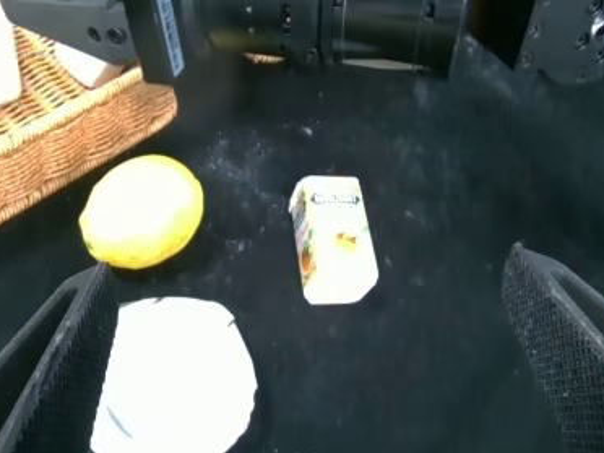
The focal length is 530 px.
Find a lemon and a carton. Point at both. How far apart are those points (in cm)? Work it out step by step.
Lemon: at (143, 211), depth ≈ 31.4 cm
Carton: at (336, 241), depth ≈ 34.3 cm
Gap in the image plane ≈ 12.0 cm
Depth gap = 34.3 - 31.4 = 2.9 cm
Straight-line distance = √(gap in the image plane² + depth gap²) = √(12.0² + 2.9²) = 12.3 cm
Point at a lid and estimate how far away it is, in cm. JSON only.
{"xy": [171, 390], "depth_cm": 30.1}
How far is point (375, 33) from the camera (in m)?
0.239
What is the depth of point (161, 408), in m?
0.299
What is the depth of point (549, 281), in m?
0.104
